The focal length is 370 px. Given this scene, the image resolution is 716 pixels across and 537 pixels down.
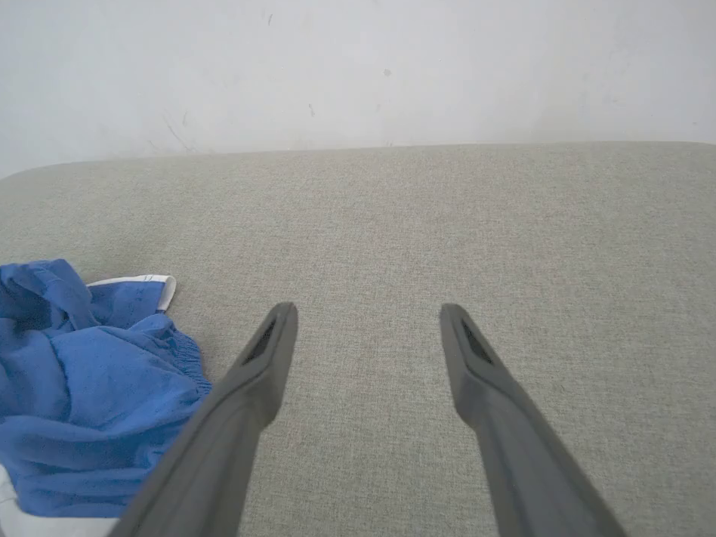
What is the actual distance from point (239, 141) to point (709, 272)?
656 mm

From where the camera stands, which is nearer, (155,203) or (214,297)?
(214,297)

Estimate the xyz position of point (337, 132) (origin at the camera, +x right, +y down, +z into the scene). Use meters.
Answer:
(-0.033, -0.224, 0.613)

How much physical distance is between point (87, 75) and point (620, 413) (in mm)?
829

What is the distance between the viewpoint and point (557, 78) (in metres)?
0.494

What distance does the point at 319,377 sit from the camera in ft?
0.796

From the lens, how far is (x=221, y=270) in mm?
318

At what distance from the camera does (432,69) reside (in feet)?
1.695

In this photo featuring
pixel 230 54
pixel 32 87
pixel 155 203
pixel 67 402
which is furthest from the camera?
pixel 32 87

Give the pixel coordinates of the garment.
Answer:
(62, 389)

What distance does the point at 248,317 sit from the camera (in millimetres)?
280

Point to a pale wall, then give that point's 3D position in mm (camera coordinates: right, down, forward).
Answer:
[373,63], at (22, -292, 525)

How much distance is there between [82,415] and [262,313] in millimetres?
121

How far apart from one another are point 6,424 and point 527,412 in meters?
0.223

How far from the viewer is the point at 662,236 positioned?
29.3 cm

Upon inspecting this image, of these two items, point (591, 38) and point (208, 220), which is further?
point (591, 38)

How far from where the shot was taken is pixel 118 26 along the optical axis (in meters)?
0.546

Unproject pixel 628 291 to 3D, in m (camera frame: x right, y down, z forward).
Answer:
(0.193, 0.017, 0.257)

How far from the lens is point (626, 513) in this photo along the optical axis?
0.173 metres
